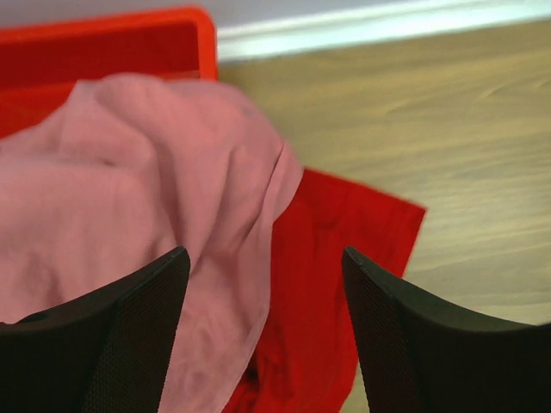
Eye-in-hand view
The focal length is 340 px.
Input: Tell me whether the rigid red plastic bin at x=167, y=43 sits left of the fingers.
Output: yes
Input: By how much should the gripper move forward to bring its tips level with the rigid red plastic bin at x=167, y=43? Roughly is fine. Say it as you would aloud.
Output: two hundred nineteen millimetres
